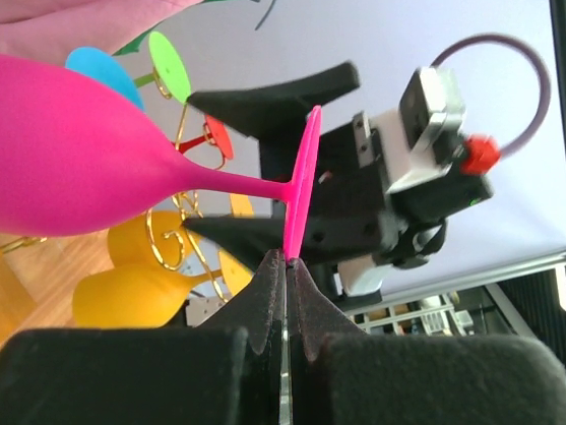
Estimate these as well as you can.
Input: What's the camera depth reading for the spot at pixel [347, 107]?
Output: It's roughly 85.2cm from the lens.
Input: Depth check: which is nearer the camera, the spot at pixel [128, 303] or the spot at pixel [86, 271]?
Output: I'd say the spot at pixel [128, 303].
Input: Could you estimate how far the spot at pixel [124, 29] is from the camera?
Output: The camera is 43.4cm from the spot at pixel [124, 29].
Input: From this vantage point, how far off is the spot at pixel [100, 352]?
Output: I'd say 3.3cm.
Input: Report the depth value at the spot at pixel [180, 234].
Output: The spot at pixel [180, 234] sits about 48.1cm away.
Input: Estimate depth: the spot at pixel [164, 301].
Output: The depth is 40.6cm.
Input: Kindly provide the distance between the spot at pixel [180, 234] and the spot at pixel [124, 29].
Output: Roughly 23.8cm.
